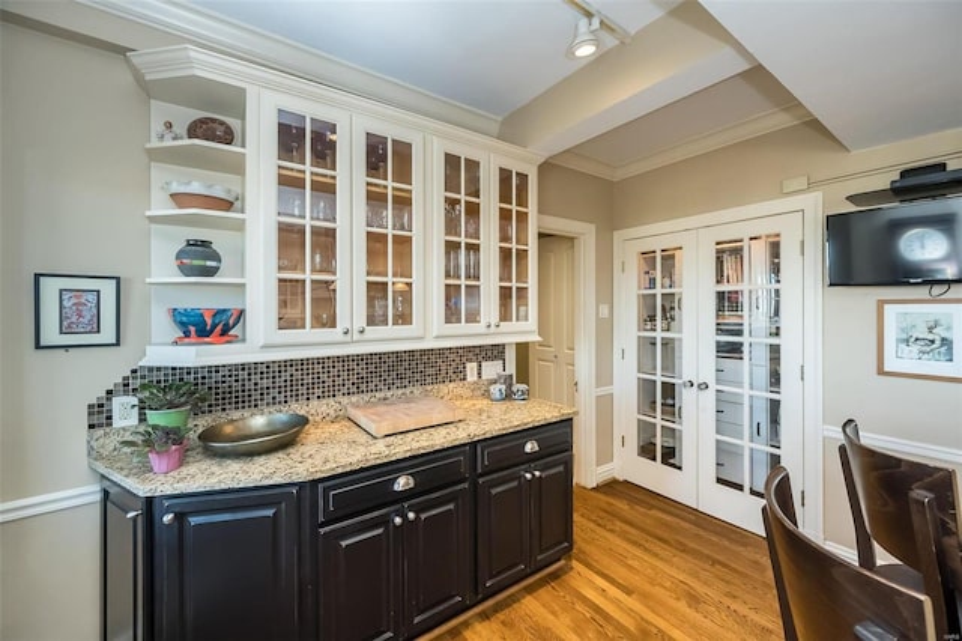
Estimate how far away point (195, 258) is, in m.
1.666
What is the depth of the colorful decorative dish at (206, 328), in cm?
167.3
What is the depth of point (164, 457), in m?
1.422
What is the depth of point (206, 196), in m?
1.660
